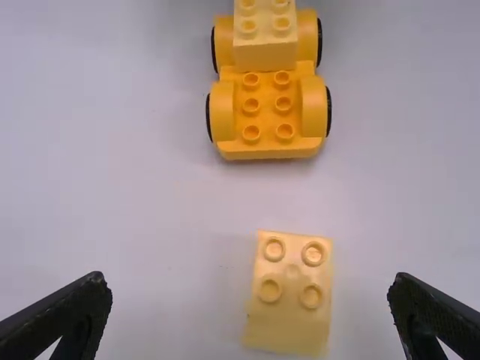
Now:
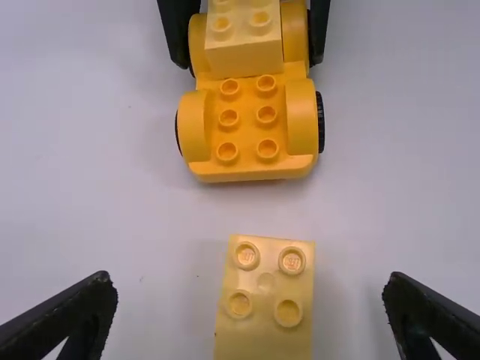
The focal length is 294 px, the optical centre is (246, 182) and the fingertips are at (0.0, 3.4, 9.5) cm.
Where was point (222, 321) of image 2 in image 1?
[254, 304]
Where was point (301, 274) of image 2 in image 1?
[322, 264]
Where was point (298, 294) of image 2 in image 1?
[319, 281]
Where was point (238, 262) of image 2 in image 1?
[267, 254]
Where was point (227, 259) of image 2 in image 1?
[257, 252]
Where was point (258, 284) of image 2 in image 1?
[285, 272]
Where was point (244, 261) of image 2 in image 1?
[272, 253]
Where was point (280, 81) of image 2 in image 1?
[293, 76]
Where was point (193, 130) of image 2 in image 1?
[222, 115]
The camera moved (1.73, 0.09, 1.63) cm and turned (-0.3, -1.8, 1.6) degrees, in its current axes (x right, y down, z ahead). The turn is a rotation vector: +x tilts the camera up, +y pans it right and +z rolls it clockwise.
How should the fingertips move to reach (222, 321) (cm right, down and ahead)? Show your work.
Match in image 1: (254, 304)
Lens distortion: small
Corrected for the turn = (254, 304) rotated by (0.3, 1.8, -1.6) degrees = (267, 302)
Shift in x = 267 − 222 = 45 px
Pixels from centre = 267 − 246 = 21 px
Depth = (focal length × move right − pixels from centre × move ahead) / shift = (294 × 1.73 − 21 × 1.63) / 45 = (508.62 − 34.23) / 45 = 474.39 / 45 = 10.5 cm
Right of the camera = (x − centre x) × depth / focal length = (222 − 246) × 10.5 / 294 = -0.9 cm
Down from the camera = (y − centre y) × depth / focal length = (321 − 182) × 10.5 / 294 = 5.0 cm
From the fingertips = (right, down, depth) − fingertips = (-0.9, 5.0, 10.5) − (0.0, 3.4, 9.5) = (-0.9, 1.6, 1.0) cm
Between the fingers? no
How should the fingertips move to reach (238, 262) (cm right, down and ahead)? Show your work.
Match in image 1: (267, 254)
Lens distortion: small
Corrected for the turn = (267, 254) rotated by (0.3, 1.8, -1.6) degrees = (278, 252)
Shift in x = 278 − 238 = 40 px
Pixels from centre = 278 − 246 = 32 px
Depth = (focal length × move right − pixels from centre × move ahead) / shift = (294 × 1.73 − 32 × 1.63) / 40 = (508.62 − 52.16) / 40 = 456.46 / 40 = 11.4 cm
Right of the camera = (x − centre x) × depth / focal length = (238 − 246) × 11.4 / 294 = -0.3 cm
Down from the camera = (y − centre y) × depth / focal length = (262 − 182) × 11.4 / 294 = 3.1 cm
From the fingertips = (right, down, depth) − fingertips = (-0.3, 3.1, 11.4) − (0.0, 3.4, 9.5) = (-0.3, -0.3, 1.9) cm
Between the fingers? no
